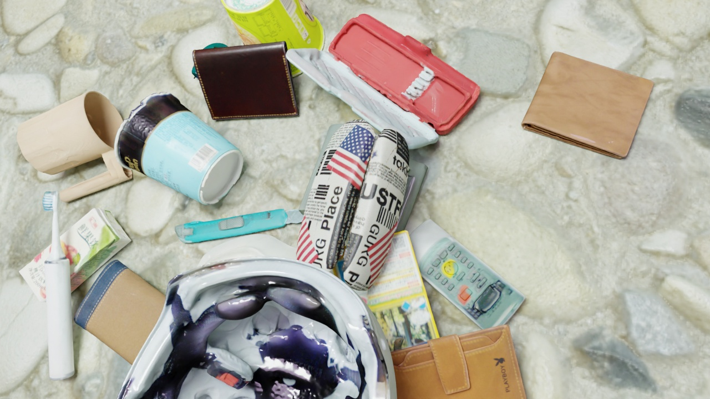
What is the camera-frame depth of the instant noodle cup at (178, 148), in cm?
62.4
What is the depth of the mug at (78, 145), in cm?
68.0
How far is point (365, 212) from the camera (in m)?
0.468
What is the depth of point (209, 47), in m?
0.689
